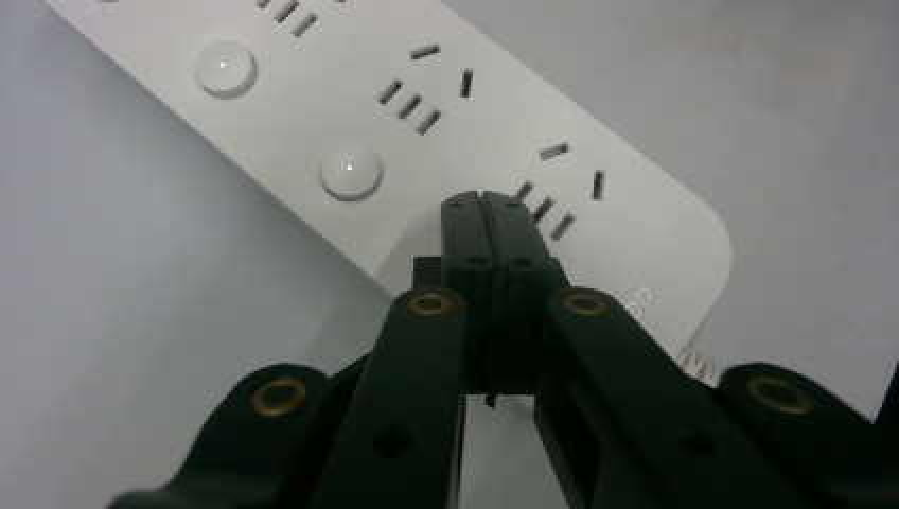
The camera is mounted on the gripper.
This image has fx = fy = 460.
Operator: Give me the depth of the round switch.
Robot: 11.2 cm, roughly.
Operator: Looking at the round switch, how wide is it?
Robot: Best guess: 1.4 cm.
